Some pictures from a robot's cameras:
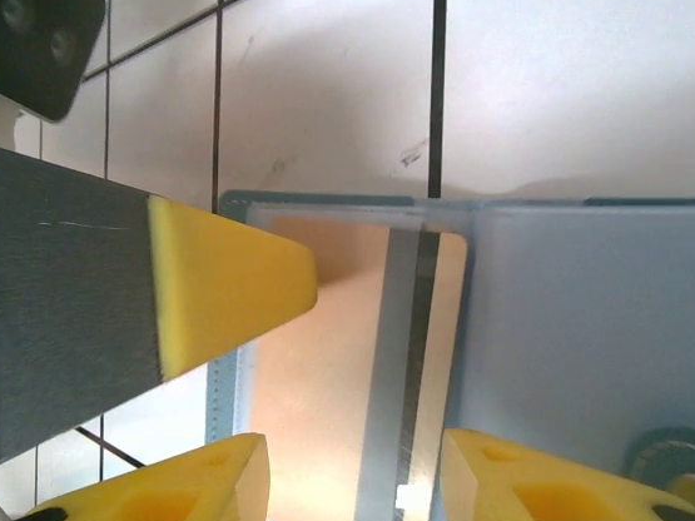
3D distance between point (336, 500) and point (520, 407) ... 60 millimetres
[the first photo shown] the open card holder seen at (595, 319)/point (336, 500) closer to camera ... The open card holder seen at (595, 319)
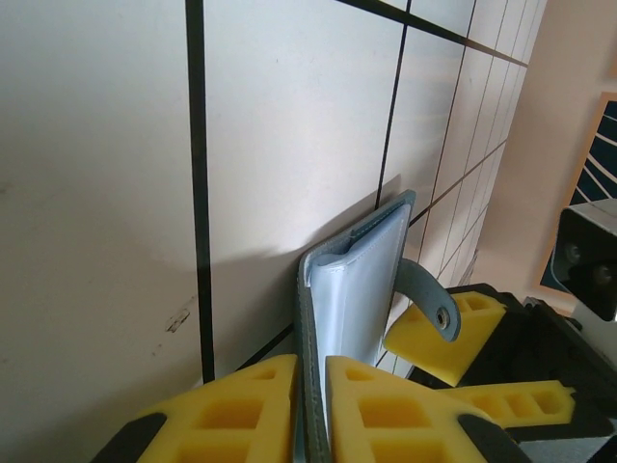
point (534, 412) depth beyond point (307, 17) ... 56 millimetres
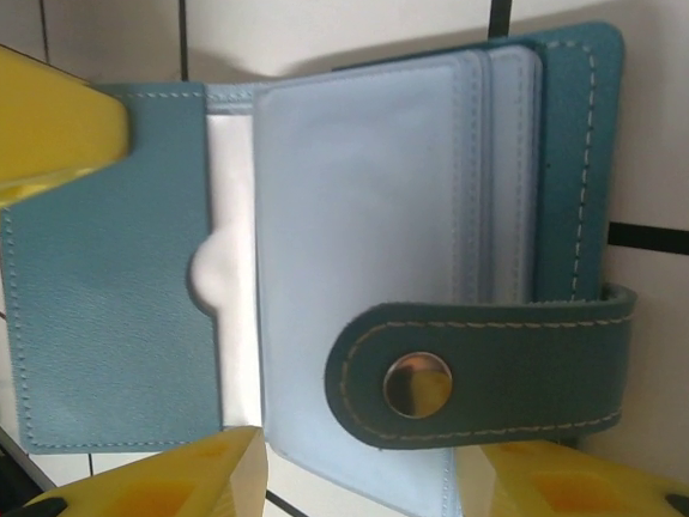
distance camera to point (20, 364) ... 132 millimetres
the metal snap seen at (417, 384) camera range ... 69 millimetres
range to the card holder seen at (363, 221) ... 98 millimetres
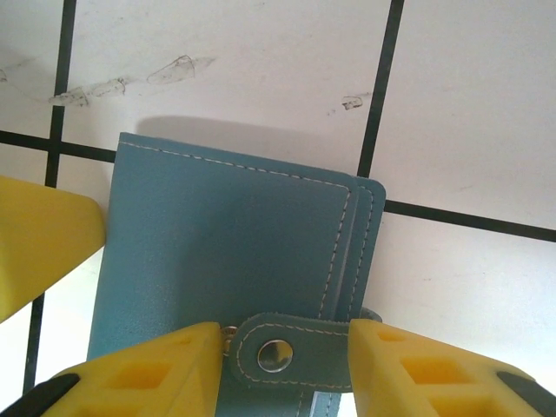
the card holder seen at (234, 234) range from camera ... 99 millimetres
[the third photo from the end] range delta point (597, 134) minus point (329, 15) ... 454 millimetres
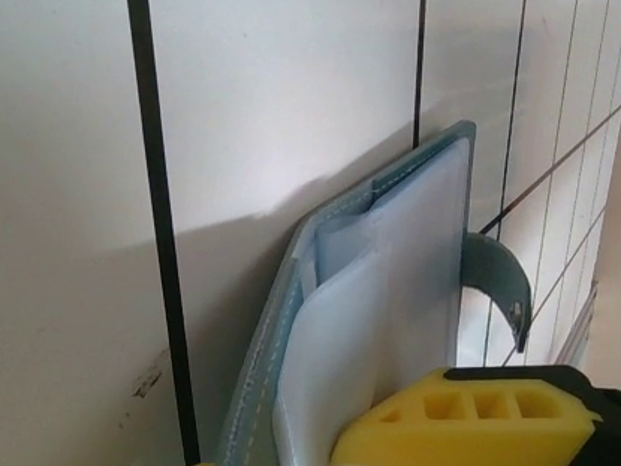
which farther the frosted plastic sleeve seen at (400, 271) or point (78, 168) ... The frosted plastic sleeve seen at (400, 271)
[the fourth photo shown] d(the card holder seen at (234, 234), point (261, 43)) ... 60 millimetres
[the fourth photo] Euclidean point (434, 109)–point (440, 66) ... 13 millimetres
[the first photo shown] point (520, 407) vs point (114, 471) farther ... Point (114, 471)
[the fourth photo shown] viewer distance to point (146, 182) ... 98 millimetres
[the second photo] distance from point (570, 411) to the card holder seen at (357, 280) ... 97 millimetres
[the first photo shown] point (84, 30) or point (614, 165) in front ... Point (614, 165)
